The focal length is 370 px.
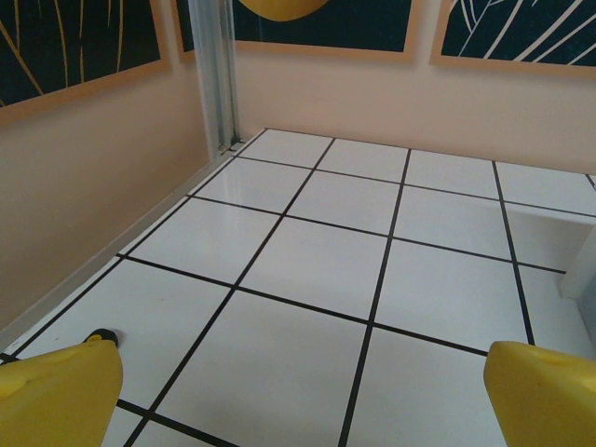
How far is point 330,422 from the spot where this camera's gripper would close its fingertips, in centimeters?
11.9

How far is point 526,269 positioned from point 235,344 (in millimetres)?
231

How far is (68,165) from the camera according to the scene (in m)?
0.315

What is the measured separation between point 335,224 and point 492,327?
148mm

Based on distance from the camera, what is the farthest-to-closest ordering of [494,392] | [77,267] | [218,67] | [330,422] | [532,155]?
[218,67]
[532,155]
[77,267]
[330,422]
[494,392]

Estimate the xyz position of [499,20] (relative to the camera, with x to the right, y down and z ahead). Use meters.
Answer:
(0.212, -0.214, 0.380)

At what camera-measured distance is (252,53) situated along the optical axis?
48.1 centimetres

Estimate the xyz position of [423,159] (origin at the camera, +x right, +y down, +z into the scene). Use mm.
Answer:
(155, -80, 448)

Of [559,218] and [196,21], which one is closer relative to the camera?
[559,218]

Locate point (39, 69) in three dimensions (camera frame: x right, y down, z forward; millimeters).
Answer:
(-198, -121, 282)

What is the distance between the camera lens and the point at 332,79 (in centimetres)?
46.6

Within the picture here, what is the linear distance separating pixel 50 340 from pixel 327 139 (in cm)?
38.1

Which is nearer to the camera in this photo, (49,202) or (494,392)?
(494,392)

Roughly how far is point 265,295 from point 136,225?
178 mm

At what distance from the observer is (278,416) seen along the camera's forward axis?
192 millimetres

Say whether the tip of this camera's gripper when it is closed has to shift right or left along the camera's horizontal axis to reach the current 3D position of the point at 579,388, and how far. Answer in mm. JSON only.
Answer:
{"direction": "right", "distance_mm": 50}

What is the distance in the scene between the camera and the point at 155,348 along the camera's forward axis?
0.739ft

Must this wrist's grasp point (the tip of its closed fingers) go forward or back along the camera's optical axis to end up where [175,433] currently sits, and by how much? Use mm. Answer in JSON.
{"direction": "forward", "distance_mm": 90}

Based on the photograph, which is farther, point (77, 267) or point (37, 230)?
point (77, 267)

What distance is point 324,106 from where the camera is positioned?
489 millimetres

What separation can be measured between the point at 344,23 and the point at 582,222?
0.327 metres

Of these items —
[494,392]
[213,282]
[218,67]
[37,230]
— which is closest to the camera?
[494,392]

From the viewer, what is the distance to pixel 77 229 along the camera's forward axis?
0.334 metres

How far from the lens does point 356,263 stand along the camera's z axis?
29.2cm

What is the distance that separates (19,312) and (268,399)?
0.748 feet

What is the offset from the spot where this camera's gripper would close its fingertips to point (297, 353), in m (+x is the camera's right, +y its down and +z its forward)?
(-0.001, 0.043, 0.130)

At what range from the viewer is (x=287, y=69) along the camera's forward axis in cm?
47.8
